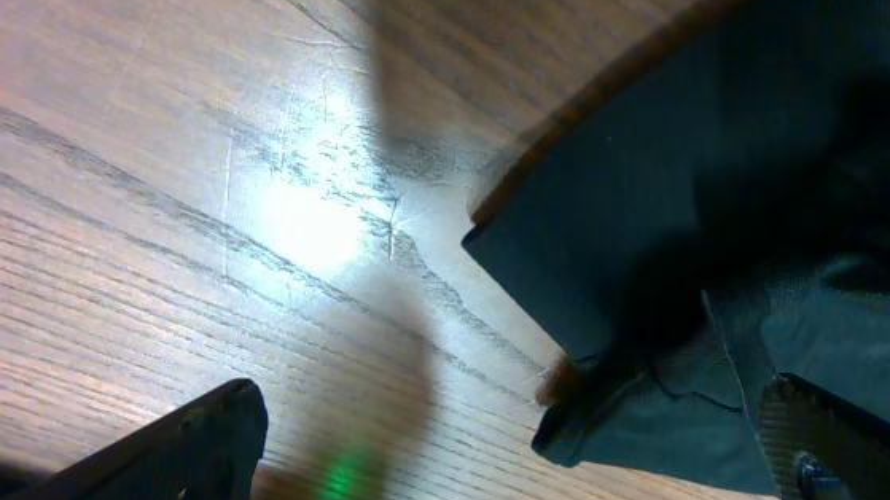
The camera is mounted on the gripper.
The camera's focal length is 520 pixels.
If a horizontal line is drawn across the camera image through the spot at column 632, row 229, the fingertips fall below it.
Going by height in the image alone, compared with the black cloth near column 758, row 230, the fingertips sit lower.
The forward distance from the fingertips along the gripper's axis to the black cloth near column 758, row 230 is 8.6 cm.
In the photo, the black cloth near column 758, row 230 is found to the right of the gripper.
